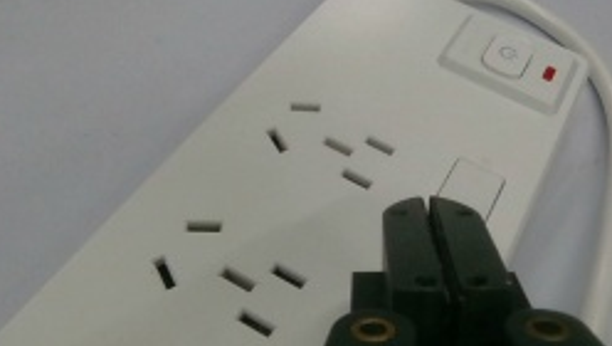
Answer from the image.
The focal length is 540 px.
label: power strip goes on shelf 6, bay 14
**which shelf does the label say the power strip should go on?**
the label says it goes on shelf 6.

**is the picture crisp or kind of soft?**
it's a bit soft and grainy, with fairly dull lighting.

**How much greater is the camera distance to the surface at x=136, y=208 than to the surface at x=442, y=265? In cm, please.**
4.5 cm

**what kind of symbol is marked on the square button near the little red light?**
power

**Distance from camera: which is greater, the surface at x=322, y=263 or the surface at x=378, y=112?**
The surface at x=378, y=112

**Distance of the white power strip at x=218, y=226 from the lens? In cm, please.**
12.9 cm

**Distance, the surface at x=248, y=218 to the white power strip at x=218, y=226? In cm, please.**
0.7 cm

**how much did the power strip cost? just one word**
unknown

